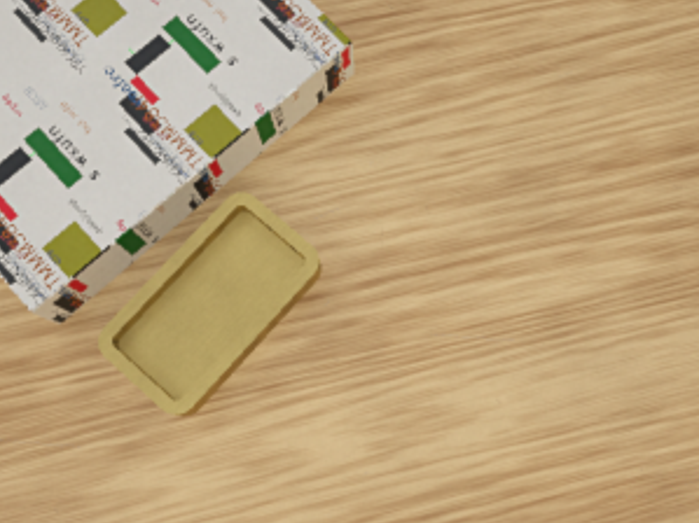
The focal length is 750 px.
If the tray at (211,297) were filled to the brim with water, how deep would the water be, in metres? 0.008 m
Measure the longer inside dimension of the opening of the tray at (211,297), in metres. 0.090 m
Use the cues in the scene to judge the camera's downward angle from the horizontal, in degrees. 75°
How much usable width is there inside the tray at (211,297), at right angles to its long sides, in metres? 0.044 m
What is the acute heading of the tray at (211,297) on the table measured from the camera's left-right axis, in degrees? 48°
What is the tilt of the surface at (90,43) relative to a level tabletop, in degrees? 0°
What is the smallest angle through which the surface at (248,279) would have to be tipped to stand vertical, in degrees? 90°
